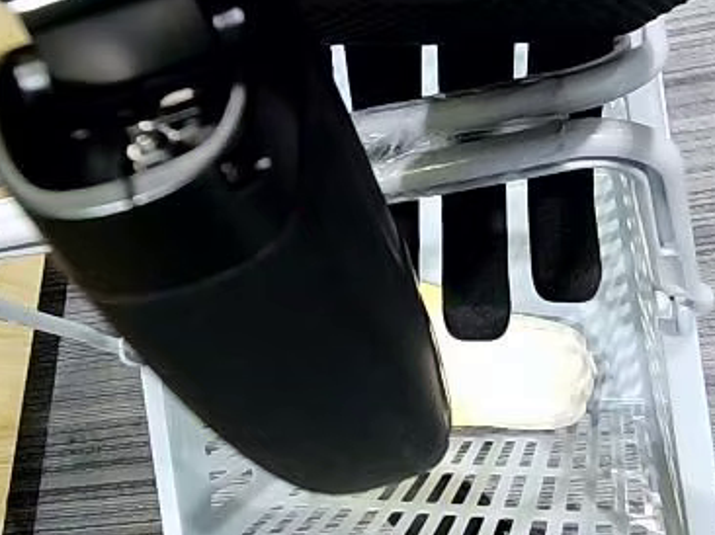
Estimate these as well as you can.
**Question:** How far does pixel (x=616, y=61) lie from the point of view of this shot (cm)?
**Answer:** ~9.3cm

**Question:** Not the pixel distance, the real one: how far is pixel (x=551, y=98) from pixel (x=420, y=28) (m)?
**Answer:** ~0.036m

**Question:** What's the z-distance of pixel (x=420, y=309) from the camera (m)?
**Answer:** ~0.083m

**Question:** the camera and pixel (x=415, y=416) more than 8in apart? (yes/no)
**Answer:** no

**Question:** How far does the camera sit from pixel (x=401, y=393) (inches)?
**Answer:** ~3.4in

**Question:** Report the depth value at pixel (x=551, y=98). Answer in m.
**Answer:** ~0.094m

